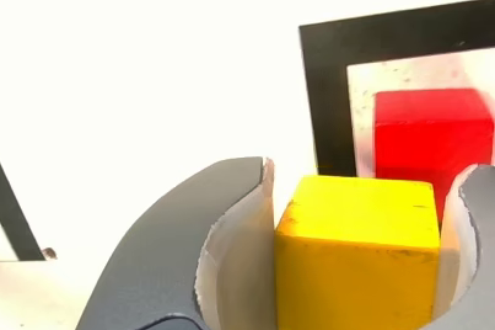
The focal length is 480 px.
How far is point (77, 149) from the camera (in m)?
0.244
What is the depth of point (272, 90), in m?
0.209
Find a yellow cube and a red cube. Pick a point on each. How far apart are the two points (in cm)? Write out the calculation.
Yellow cube: at (387, 289), depth ≈ 11.4 cm
Red cube: at (434, 133), depth ≈ 16.2 cm
Offset in the image plane ≈ 5.2 cm
Depth offset = 16.2 - 11.4 = 4.8 cm
Distance = sqrt(offset in the image plane^2 + depth offset^2) = sqrt(5.2^2 + 4.8^2) = 7.1 cm
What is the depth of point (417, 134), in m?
0.163
